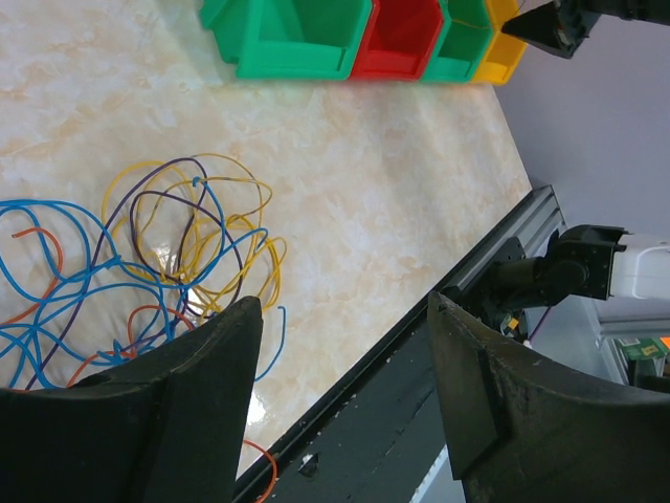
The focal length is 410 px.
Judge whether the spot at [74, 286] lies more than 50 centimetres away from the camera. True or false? False.
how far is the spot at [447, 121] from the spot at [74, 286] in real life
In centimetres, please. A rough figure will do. 48 centimetres.
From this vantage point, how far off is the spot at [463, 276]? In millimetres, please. 501 millimetres.
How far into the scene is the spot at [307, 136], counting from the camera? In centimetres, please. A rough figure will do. 38 centimetres.
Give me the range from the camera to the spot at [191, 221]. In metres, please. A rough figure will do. 0.29 metres.
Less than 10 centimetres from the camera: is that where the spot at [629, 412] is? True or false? True.
